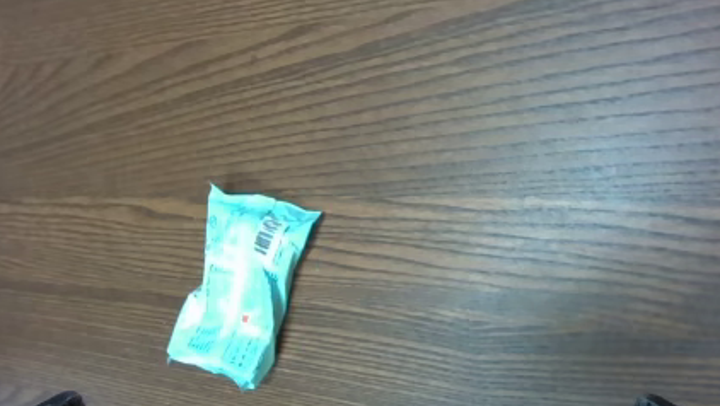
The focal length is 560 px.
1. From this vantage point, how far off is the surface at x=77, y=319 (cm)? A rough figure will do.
About 45 cm.
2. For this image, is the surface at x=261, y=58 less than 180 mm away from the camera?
No.
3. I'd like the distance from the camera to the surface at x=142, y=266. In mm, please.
About 426 mm.
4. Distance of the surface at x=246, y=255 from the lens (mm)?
About 361 mm.
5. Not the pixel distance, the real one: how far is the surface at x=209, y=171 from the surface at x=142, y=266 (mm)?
About 95 mm.
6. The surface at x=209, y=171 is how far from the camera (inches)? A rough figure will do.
About 16 in.
